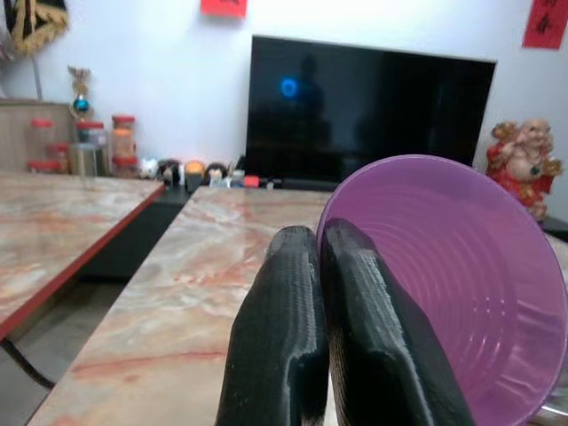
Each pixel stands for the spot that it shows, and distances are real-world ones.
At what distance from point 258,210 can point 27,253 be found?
0.443 meters

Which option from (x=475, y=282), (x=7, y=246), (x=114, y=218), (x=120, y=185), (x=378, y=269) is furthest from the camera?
(x=120, y=185)

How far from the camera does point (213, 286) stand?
485mm

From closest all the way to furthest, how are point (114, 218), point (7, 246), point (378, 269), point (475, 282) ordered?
point (378, 269), point (475, 282), point (7, 246), point (114, 218)

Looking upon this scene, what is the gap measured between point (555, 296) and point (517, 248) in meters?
0.017

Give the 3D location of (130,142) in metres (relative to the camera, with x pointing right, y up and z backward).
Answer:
(-0.653, 0.304, -1.510)

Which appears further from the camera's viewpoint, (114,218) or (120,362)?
(114,218)

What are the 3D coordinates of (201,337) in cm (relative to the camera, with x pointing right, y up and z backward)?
(-9.0, -13.2, -38.2)

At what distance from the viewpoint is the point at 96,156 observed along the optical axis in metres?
1.374

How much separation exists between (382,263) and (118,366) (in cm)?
34.3

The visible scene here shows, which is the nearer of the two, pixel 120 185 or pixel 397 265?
pixel 397 265

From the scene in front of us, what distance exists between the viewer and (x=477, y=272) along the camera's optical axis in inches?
4.77

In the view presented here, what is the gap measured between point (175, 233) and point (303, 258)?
2.026 feet

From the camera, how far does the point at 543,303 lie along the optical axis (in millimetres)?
102

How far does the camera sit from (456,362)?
0.112m

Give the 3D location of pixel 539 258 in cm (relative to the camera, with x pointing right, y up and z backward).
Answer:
(7.5, -1.3, -10.5)

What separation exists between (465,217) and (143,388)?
306 millimetres

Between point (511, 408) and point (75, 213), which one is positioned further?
point (75, 213)

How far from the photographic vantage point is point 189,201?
864 millimetres

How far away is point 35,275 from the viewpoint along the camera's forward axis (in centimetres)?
48.1

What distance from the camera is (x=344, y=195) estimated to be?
110 millimetres

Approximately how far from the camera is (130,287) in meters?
0.470

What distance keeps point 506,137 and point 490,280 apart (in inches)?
68.43
